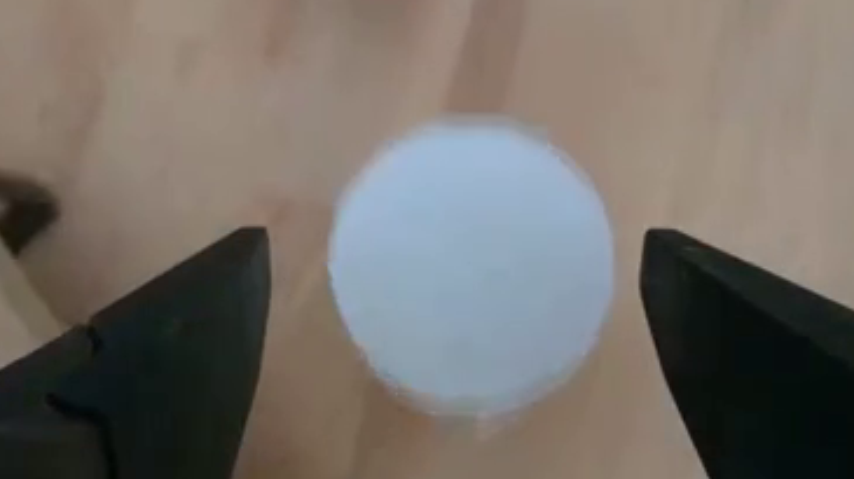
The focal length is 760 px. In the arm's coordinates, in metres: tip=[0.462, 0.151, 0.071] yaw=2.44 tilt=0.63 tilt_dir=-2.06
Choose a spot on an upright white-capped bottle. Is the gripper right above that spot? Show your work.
Upright white-capped bottle: at (466, 262)
Where the gripper would land: (469, 262)
Offset right in the picture ≈ -0.001 m
Offset up in the picture ≈ -0.001 m
Picture right, in the arm's axes = (cos(yaw), sin(yaw)) = (cos(2.44), sin(2.44)) = (-0.764, 0.645)
Picture up, in the arm's axes = (-sin(yaw), cos(yaw)) = (-0.645, -0.764)
Move = offset right × picture right + offset up × picture up = -0.001 × (-0.764, 0.645) + (-0.001) × (-0.645, -0.764) = (0.001, 0.000) m
New position = tip + move = (0.462, 0.151) + (0.001, 0.000) = (0.463, 0.151) m
Distance to move = √(0.001² + 0.000²) = 0.001 m
Lined up (within 0.02 m)? 0.001 < 0.02, so yes
